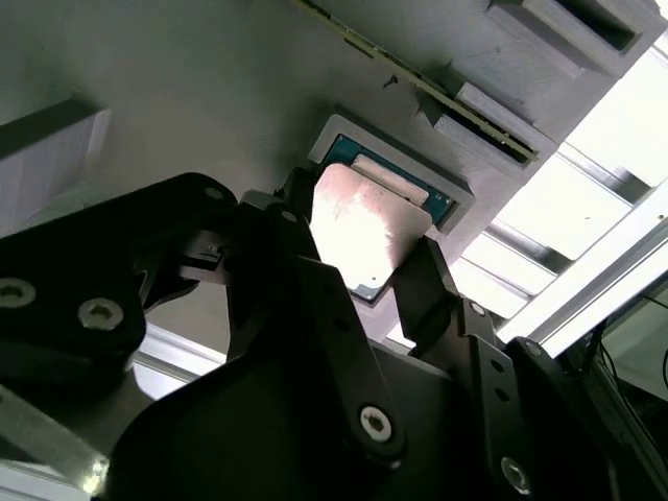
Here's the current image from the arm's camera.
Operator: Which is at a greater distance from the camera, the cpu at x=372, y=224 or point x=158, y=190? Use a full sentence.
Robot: Between the cpu at x=372, y=224 and point x=158, y=190, the more distant from the lens is the cpu at x=372, y=224.
